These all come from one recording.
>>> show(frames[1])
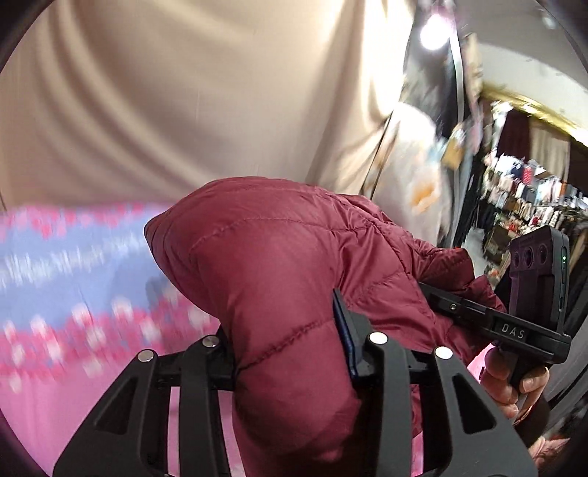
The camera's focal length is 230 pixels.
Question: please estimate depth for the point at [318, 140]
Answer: 682 millimetres, roughly.

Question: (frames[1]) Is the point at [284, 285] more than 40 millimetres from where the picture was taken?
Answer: yes

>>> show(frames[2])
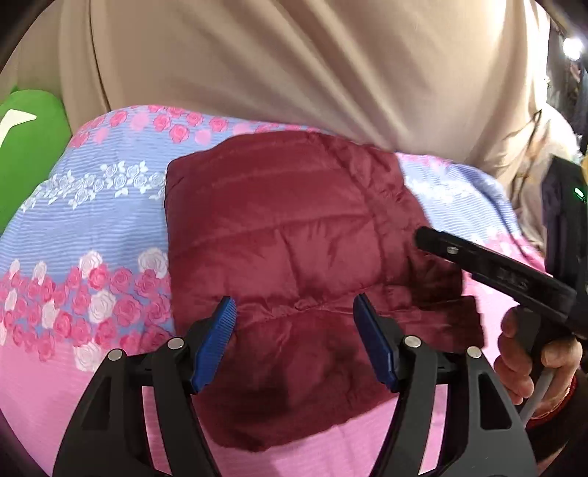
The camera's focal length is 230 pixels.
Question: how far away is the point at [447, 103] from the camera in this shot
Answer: Roughly 378 millimetres from the viewpoint.

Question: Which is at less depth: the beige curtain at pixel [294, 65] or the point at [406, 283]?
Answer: The point at [406, 283] sits closer.

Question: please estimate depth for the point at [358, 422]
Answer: Looks like 135 millimetres.

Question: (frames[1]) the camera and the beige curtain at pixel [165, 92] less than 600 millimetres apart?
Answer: yes

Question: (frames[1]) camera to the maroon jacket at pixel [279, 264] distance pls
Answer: I'd say 97 millimetres.

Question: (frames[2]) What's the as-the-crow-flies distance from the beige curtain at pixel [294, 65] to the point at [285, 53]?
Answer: My estimate is 29 millimetres.

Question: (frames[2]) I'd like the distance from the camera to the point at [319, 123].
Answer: It's about 419 millimetres away.

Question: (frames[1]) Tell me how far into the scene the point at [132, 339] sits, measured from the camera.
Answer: Approximately 252 millimetres.

